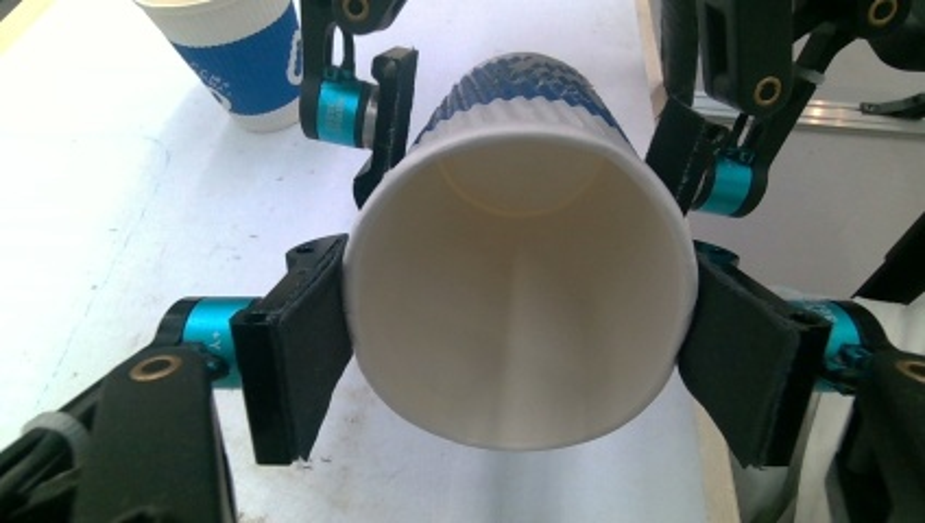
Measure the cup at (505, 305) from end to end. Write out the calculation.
True size ≈ 6.8 cm
Edge pixels: (416, 424), (628, 144)
Apparent size = √((628 − 416)² + (424 − 144)²) = 351 px
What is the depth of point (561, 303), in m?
0.126
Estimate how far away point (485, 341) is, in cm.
11.9
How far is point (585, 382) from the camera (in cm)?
10.3
